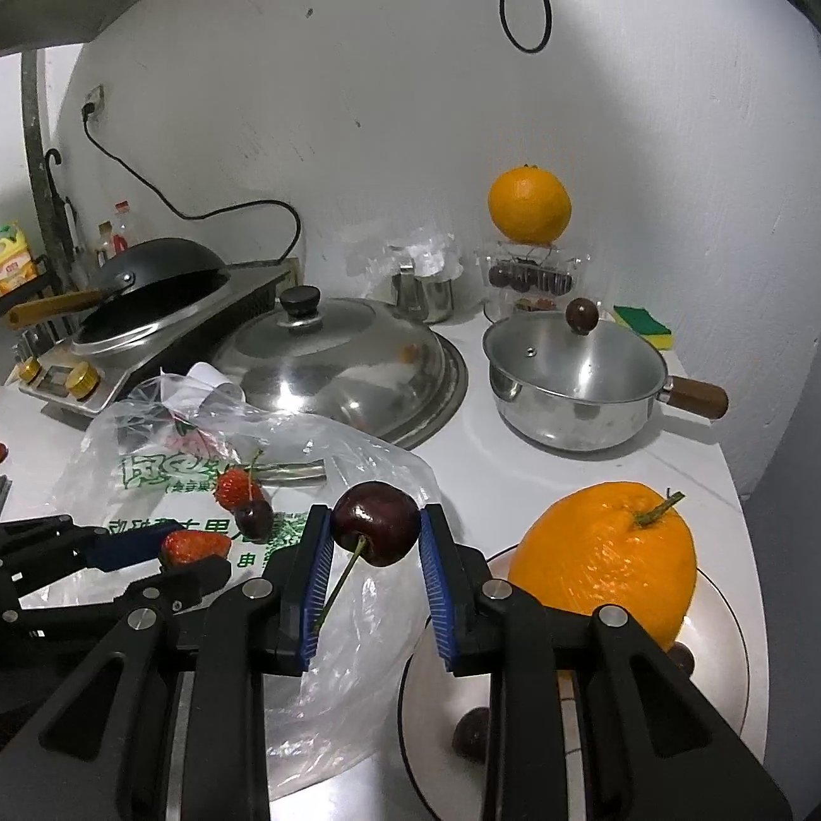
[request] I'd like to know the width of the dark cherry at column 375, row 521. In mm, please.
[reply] 26 millimeters
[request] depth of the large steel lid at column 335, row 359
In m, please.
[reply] 0.339 meters
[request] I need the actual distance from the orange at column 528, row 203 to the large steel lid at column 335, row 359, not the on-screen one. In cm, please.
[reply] 25.4 centimeters
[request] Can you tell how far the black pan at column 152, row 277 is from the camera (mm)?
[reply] 498 millimeters
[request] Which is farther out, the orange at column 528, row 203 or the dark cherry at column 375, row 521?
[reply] The orange
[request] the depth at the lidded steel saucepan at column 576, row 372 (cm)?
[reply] 31.6 centimeters
